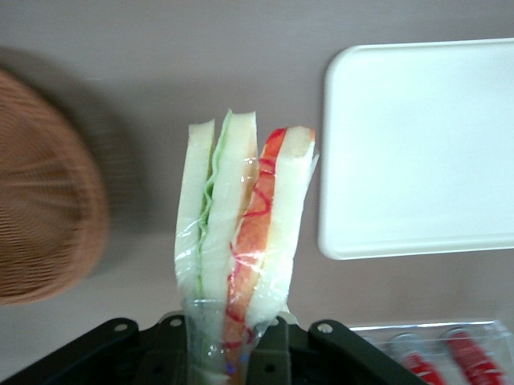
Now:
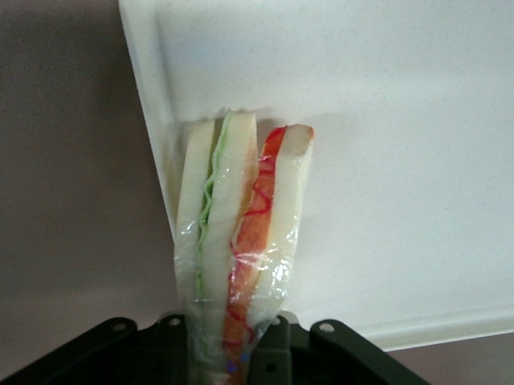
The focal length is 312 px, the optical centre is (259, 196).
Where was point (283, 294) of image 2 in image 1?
moved
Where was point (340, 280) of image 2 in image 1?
[399, 206]
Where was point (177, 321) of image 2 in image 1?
on the gripper
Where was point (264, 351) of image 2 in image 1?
on the gripper
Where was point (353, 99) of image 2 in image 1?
[411, 111]
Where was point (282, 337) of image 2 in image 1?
on the gripper
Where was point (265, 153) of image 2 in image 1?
moved
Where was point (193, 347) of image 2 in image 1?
on the gripper
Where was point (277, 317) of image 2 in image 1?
on the gripper
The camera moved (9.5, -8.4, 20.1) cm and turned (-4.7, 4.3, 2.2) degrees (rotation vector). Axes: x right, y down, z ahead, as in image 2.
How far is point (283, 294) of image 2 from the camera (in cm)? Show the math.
Match in image 1: it moved, so can't triangulate
Depth by eye ≈ 10.8 cm
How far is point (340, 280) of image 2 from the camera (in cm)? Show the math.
Match in image 1: (399, 206)
Lens distortion: small
Corrected for the turn = (399, 206) rotated by (4.7, -4.3, -2.2) degrees = (372, 176)
Disparity in y = 176 − 280 = -104 px
Pixels from centre = 176 − 196 = -20 px
Depth = (focal length × move down − pixels from centre × move ahead) ÷ disparity = (312 × (-8.4) − (-20) × 20.1) ÷ (-104) = (-2620.8 − (-402)) ÷ (-104) = -2218.8 ÷ (-104) = 21.3 cm
